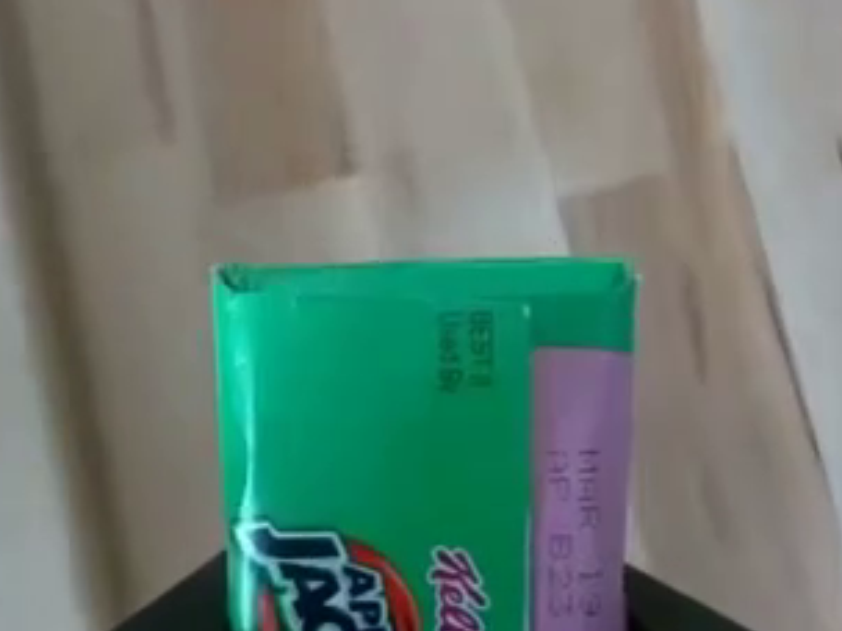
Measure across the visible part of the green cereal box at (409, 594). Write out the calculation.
True size ≈ 3.4 cm
Edges: (231, 596), (621, 592)
Size in pixels = sqrt((621 - 231)^2 + (596 - 592)^2) = 390 px
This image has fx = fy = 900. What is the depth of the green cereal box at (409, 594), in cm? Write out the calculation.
Distance = focal length * true size / size in pixels = 900 * 3.4 / 390 = 7.8 cm
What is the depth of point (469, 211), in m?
0.219
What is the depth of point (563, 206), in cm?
21.5
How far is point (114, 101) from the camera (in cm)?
23.5
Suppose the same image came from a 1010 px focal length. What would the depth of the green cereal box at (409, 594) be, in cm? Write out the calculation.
Distance = focal length * true size / size in pixels = 1010 * 3.4 / 390 = 8.8 cm
